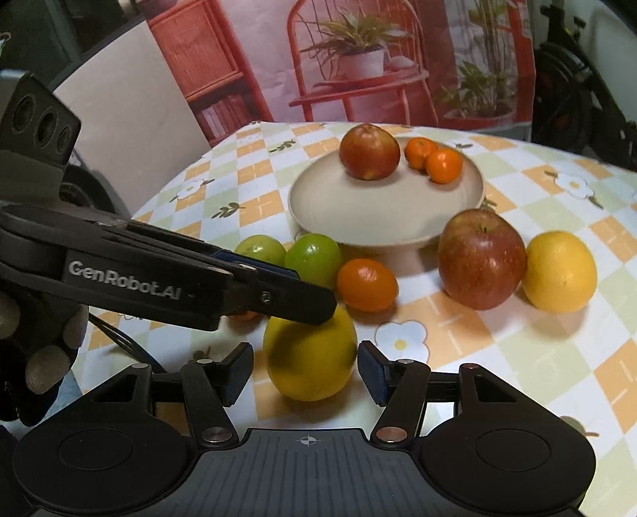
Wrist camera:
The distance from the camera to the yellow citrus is 13.2 cm.
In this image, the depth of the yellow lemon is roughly 12.8 cm.
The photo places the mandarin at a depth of 19.7 cm.
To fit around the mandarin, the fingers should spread 4.4 cm.
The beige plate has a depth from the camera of 29.4 cm.
